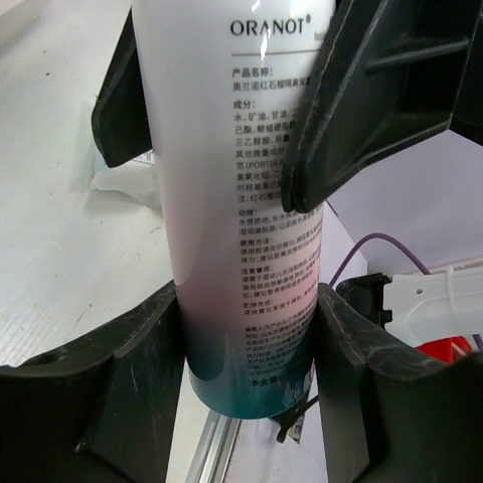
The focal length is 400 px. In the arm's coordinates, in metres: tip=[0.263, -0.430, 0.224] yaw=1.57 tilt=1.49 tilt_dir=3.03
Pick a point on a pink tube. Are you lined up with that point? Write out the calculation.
Pink tube: at (242, 201)
Spot straight below the gripper: (15, 368)
Offset right in the image ≈ -0.052 m, ignoring height (the point only appears right of the landing spot because of the viewpoint)
Offset up in the image ≈ -0.010 m, ignoring height (the point only appears above the landing spot because of the viewpoint)
Image right, in the arm's axes = (cos(yaw), sin(yaw)) = (cos(1.57), sin(1.57)) = (0.001, 1.000)
Image up, in the arm's axes = (-sin(yaw), cos(yaw)) = (-1.000, 0.001)
Move = offset right × image right + offset up × image up = -0.052 × (0.001, 1.000) + (-0.010) × (-1.000, 0.001) = (0.010, -0.052) m
Target = tip + move = (0.263, -0.430) + (0.010, -0.052) = (0.273, -0.482) m
Distance to move = √(0.010² + (-0.052)²) = 0.053 m
Lined up (within 0.02 m)? 0.053 ≥ 0.02, so no
